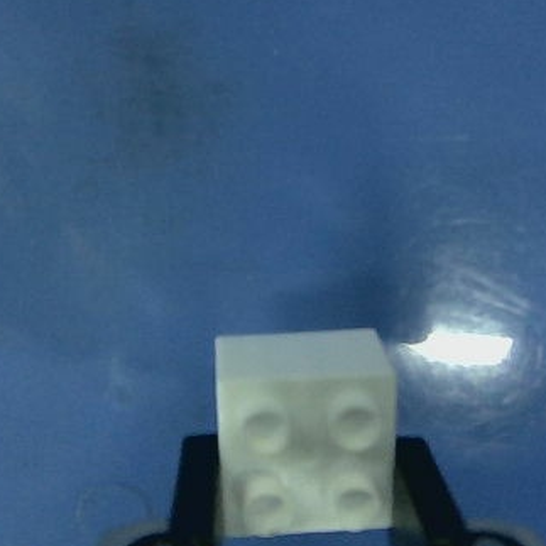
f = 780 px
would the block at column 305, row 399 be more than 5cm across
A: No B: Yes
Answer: A
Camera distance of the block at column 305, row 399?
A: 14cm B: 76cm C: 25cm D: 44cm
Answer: A
